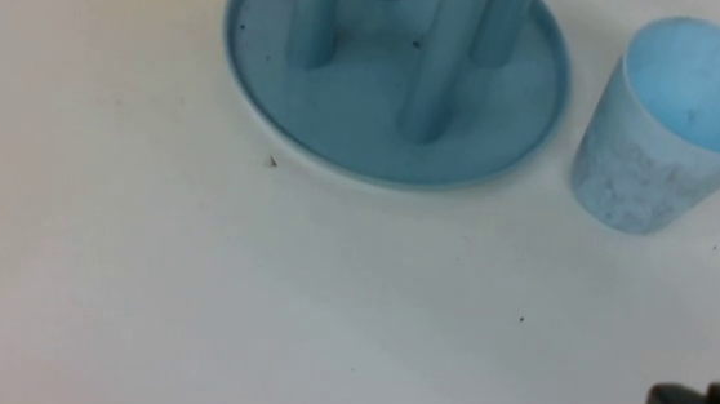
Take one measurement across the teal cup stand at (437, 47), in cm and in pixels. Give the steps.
Physical span ≈ 19.0 cm
Edges: (226, 47), (564, 47)
Span in the image = 564 − 226 = 338 px
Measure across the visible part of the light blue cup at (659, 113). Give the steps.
Physical span ≈ 7.1 cm
Edges: (619, 63), (718, 187)
Span in the image = √((718 − 619)² + (187 − 63)²) = 159 px
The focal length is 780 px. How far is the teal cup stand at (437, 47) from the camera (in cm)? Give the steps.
Distance = focal length × physical span / span in the image = 780 × 19.0 / 338 = 43.8 cm
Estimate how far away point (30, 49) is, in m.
0.386
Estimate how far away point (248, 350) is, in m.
0.334
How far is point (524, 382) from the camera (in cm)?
35.2
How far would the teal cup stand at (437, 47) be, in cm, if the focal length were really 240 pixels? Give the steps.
Distance = focal length × physical span / span in the image = 240 × 19.0 / 338 = 13.5 cm
